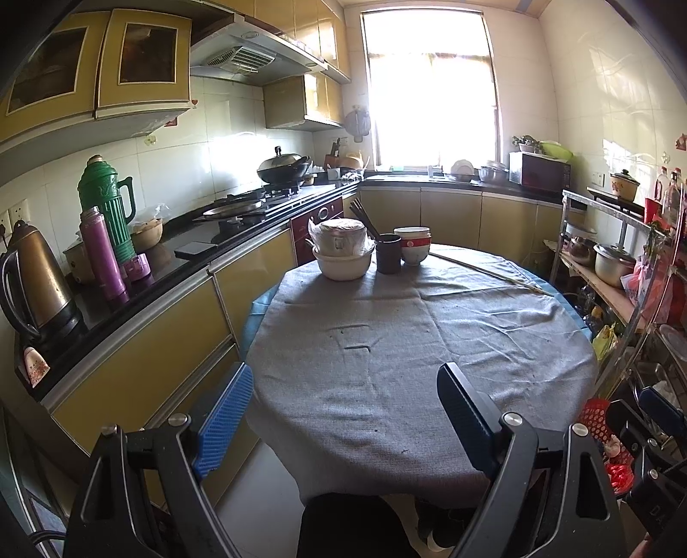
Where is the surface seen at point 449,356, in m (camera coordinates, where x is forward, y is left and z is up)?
(0.461, -0.202, -0.115)

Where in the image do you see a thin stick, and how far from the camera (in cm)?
[490, 272], 74.3 cm

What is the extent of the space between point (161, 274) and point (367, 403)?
51.5 centimetres

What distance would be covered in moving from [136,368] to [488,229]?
6.333 feet

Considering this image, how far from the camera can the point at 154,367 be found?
46.7cm

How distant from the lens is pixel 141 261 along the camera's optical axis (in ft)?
1.53

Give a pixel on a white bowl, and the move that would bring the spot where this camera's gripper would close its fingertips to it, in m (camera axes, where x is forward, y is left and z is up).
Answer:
[344, 269], offset (0.604, -0.005, 0.106)

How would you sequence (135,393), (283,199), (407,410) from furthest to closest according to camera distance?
1. (283,199)
2. (135,393)
3. (407,410)

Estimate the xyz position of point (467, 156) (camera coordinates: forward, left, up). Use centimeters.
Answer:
(189.5, -109.1, 121.9)

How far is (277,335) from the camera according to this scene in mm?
554

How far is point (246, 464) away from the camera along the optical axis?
811 millimetres

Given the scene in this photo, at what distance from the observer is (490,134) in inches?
67.72

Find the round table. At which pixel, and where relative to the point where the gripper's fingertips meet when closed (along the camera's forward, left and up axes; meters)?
(429,343), offset (0.367, -0.172, -0.061)

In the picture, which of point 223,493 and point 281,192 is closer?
point 223,493

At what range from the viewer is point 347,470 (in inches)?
11.69

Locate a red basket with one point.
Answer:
[594,414]

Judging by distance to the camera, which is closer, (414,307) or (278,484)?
(414,307)

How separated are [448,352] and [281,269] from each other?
0.67m

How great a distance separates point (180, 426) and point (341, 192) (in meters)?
1.52

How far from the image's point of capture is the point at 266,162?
4.269 ft

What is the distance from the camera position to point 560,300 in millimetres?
566
